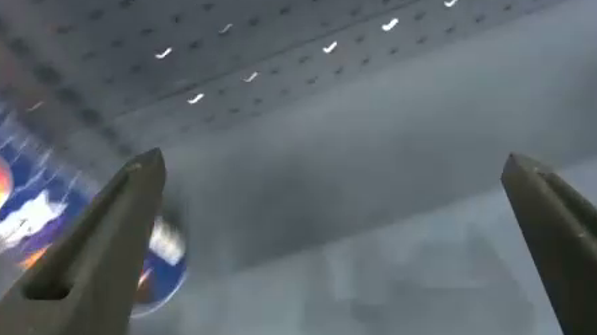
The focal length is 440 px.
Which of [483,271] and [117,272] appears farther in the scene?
[483,271]

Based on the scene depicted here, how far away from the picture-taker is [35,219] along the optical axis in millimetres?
225

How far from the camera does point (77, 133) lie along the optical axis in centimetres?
37.4

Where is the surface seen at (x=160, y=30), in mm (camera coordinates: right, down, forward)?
(-99, -98, 318)

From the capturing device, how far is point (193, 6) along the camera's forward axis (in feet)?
1.017

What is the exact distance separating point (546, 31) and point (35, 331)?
388 mm

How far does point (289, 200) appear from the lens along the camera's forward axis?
33.0 cm

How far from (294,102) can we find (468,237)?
18.8cm

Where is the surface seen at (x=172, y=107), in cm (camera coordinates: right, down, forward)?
(-10.6, -4.9, 37.1)

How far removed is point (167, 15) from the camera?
312 millimetres

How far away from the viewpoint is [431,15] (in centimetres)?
34.9

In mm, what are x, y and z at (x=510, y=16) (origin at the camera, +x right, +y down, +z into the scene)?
(173, -123, 364)

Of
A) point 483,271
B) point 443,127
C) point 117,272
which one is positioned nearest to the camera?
point 117,272

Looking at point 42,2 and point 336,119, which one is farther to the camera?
point 336,119

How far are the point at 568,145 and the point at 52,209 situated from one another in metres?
0.312

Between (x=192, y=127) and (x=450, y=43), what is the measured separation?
0.759 feet

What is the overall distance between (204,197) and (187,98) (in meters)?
0.084

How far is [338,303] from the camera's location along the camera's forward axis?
0.271 m

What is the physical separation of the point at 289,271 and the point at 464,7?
0.246 metres

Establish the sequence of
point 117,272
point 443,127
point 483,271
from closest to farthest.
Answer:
1. point 117,272
2. point 483,271
3. point 443,127

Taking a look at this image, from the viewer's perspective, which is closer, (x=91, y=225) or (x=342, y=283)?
(x=91, y=225)

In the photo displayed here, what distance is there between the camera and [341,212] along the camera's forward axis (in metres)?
0.310

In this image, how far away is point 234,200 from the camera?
346 mm
